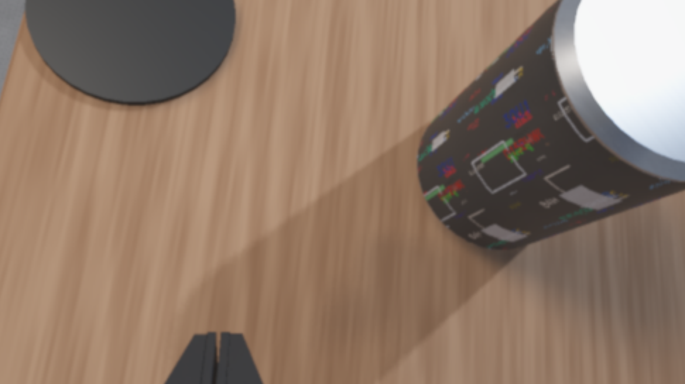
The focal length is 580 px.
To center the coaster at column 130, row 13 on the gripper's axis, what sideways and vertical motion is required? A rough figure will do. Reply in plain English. Approximately 46 millimeters left and 71 millimeters up.
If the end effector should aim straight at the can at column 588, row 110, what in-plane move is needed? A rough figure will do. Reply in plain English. The move is 104 millimeters right and 53 millimeters up.
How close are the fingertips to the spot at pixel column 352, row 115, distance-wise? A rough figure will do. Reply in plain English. 156 millimeters in a straight line.
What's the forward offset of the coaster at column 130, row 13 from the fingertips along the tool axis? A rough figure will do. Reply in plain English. 155 millimeters from the fingertips.
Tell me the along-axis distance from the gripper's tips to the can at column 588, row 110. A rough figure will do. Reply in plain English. 35 millimeters or so.
